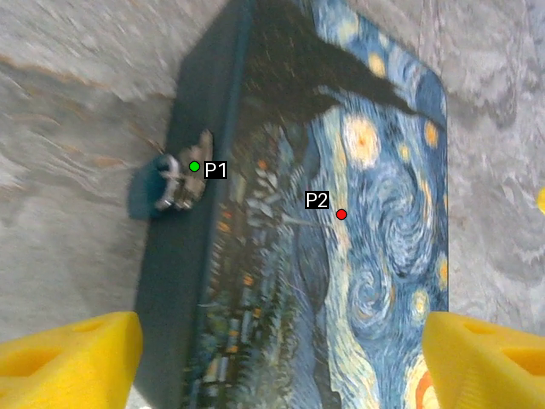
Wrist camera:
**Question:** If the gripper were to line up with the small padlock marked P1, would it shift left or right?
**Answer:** Left

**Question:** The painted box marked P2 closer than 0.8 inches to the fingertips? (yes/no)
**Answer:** No

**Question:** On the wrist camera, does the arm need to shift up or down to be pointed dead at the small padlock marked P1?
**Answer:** Up

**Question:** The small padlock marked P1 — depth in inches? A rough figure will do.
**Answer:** 4 inches

